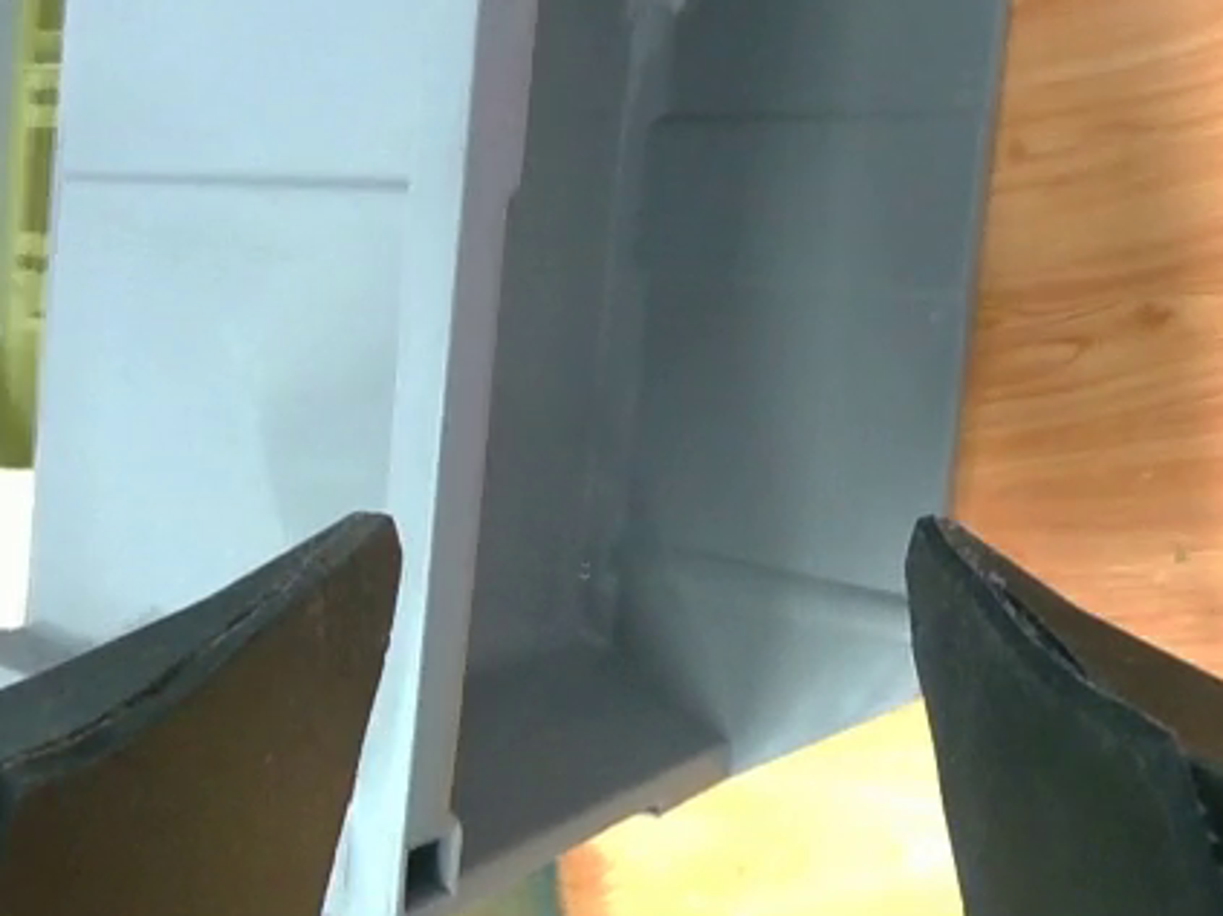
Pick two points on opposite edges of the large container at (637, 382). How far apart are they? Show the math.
Physical size ≈ 30.5 cm
Edge pixels: (49, 298), (955, 436)
Size in the image = sqrt((955 - 49)^2 + (436 - 298)^2) = 916 px
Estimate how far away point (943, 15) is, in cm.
42.7
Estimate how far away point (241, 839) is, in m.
0.10
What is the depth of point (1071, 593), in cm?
43.1
